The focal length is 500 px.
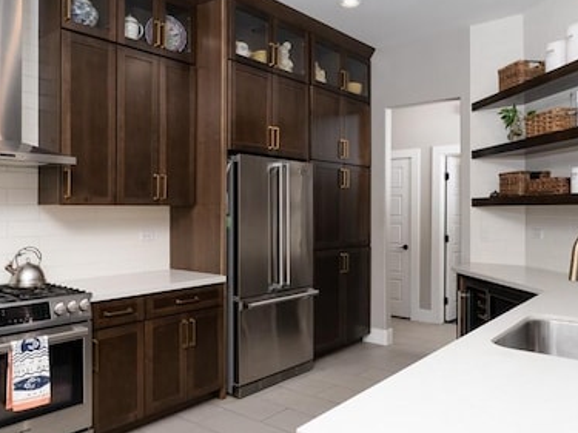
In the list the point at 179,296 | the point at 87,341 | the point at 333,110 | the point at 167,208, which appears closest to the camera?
the point at 87,341

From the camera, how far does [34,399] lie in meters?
2.38

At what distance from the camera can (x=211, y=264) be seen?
142 inches

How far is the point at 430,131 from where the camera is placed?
6338 mm

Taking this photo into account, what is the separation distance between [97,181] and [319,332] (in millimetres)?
2436

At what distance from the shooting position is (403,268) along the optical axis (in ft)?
21.6

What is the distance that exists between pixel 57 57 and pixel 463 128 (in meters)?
3.36

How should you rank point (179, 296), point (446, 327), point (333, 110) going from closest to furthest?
1. point (179, 296)
2. point (333, 110)
3. point (446, 327)

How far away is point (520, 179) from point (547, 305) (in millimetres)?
1748

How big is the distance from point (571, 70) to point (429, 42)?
177 cm

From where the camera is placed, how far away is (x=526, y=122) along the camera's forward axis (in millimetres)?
3785

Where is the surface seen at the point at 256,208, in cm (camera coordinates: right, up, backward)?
(-24, 6, -366)

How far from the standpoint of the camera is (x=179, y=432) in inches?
121

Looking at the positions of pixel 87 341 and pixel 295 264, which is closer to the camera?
pixel 87 341

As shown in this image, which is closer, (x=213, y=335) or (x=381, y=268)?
(x=213, y=335)

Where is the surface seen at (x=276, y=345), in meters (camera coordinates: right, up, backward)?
(-0.10, -1.00, -3.89)

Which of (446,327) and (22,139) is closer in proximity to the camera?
(22,139)

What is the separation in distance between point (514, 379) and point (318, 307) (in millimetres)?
3209

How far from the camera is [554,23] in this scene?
12.8ft

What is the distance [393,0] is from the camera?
3.94m

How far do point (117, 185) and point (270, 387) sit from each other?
6.29 ft

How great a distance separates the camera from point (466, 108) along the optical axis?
178 inches

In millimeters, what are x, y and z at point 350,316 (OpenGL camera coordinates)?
(590, -972, -4930)
